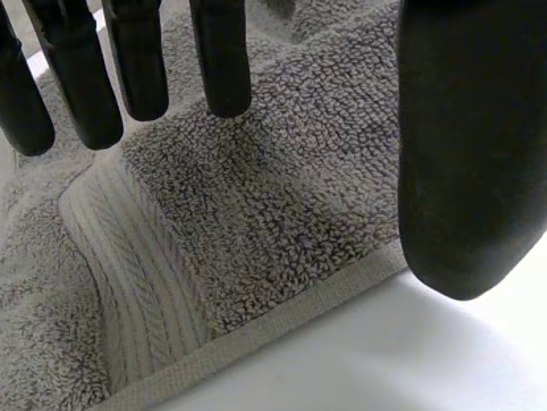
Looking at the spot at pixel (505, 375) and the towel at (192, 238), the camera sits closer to the spot at pixel (505, 375).
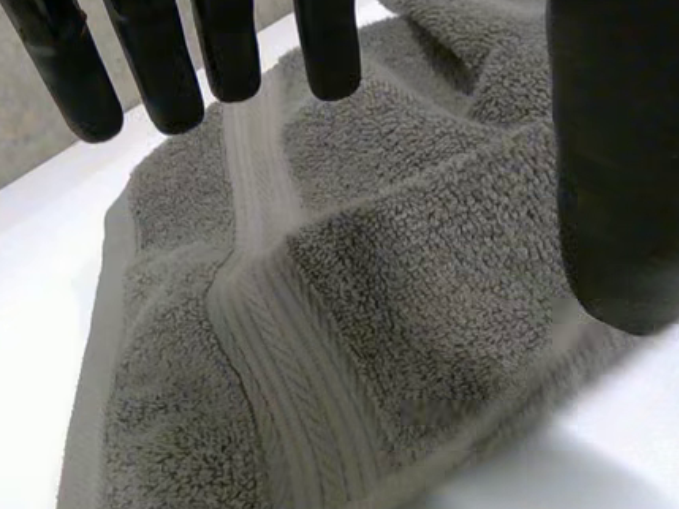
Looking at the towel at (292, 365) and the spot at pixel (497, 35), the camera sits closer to the towel at (292, 365).
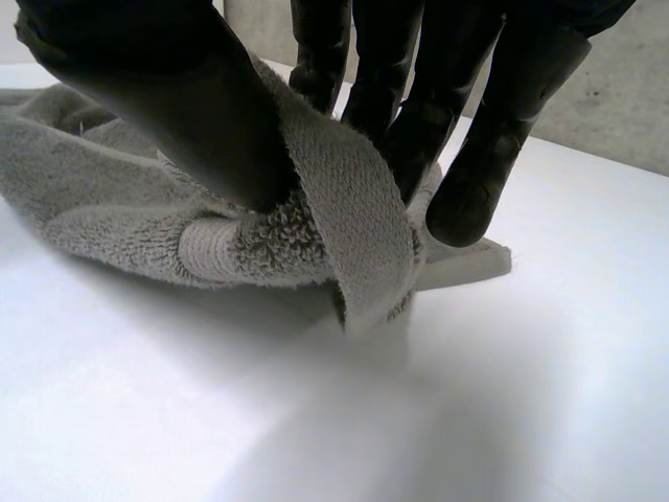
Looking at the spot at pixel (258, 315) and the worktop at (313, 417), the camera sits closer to the worktop at (313, 417).
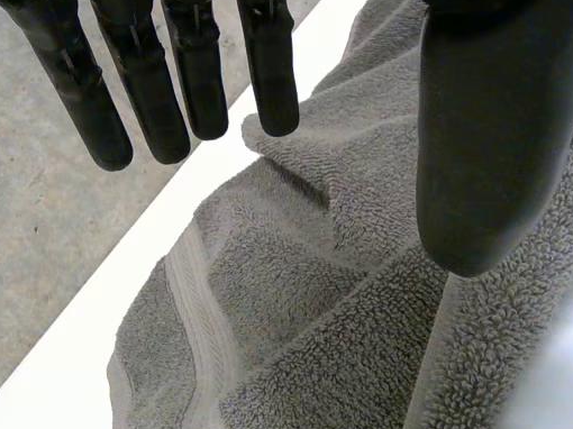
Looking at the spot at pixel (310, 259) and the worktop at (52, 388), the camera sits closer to the spot at pixel (310, 259).
